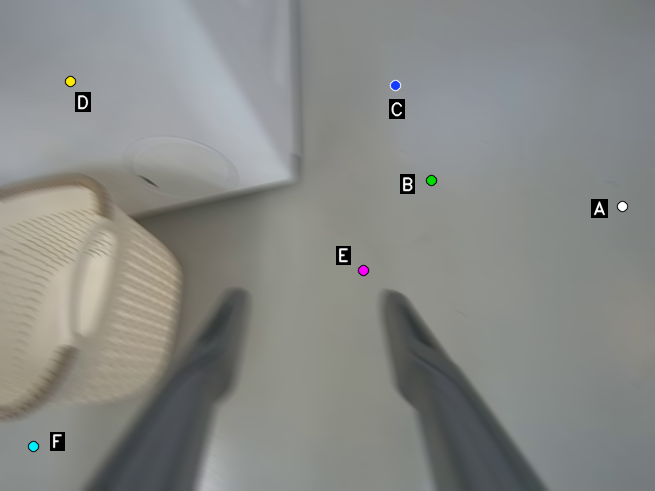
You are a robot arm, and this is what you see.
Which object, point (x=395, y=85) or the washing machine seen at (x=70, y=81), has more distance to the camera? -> Farther: point (x=395, y=85)
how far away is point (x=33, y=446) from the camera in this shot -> Approximately 0.357 m.
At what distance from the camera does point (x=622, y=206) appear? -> About 0.302 m from the camera.
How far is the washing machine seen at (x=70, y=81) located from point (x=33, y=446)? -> Looks like 0.406 m.
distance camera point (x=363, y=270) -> Roughly 0.337 m.
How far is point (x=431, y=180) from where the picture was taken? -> It's roughly 0.356 m from the lens.
